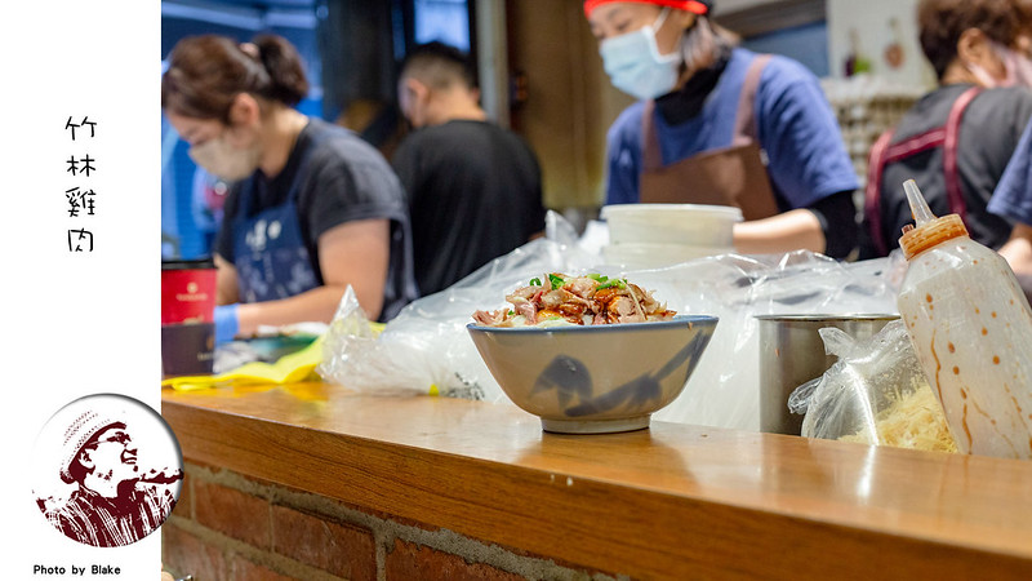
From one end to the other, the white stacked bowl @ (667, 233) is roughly 12cm.
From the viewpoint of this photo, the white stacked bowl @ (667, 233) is 129cm away.
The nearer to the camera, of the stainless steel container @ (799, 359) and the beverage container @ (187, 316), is the stainless steel container.
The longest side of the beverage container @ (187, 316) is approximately 11cm.
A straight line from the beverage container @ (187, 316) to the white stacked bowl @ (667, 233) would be 45cm long.
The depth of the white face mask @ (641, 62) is 199cm.
